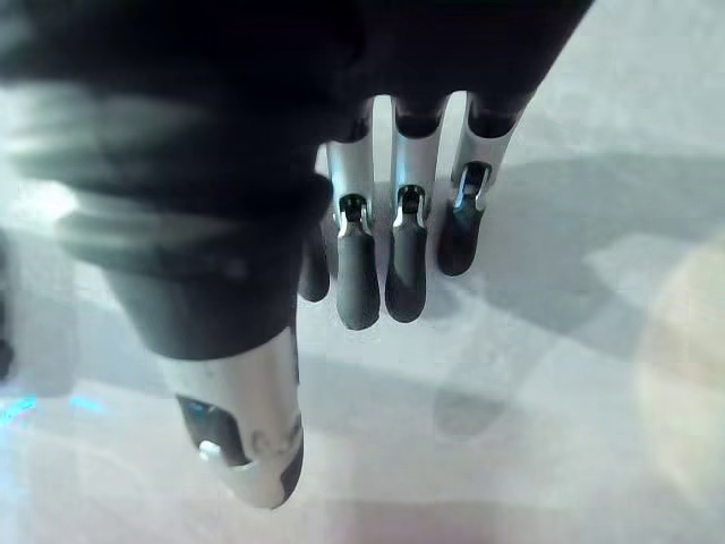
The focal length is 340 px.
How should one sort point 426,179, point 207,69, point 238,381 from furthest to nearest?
point 426,179 → point 238,381 → point 207,69

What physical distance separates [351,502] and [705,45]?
211mm

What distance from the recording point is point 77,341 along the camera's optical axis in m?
0.130

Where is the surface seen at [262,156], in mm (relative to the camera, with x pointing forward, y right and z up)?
(45, -12, 17)

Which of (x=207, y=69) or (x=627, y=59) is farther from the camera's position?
(x=627, y=59)

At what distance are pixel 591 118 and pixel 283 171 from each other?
0.125 metres

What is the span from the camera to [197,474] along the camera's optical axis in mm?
131

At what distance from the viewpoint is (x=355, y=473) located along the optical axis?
0.425 ft

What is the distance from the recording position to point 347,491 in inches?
5.11

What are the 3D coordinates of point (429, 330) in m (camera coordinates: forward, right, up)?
(0.126, 0.028, -0.017)

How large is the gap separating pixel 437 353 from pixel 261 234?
0.095 meters

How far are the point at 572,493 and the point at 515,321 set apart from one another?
6.9 cm

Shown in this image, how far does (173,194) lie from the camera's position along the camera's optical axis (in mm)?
44

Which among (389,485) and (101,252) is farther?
(389,485)

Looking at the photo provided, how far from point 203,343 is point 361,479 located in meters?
0.103

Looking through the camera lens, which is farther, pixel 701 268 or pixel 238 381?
pixel 701 268

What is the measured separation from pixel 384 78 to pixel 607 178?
0.105m

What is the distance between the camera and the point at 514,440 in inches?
5.01

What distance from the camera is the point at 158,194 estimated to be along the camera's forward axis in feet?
0.143

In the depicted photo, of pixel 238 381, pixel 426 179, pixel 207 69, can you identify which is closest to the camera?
pixel 207 69

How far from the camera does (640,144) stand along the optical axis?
0.120 m

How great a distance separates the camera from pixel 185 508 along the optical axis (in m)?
0.132

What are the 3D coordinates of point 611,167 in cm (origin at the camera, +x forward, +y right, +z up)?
(12.1, 9.1, 4.1)
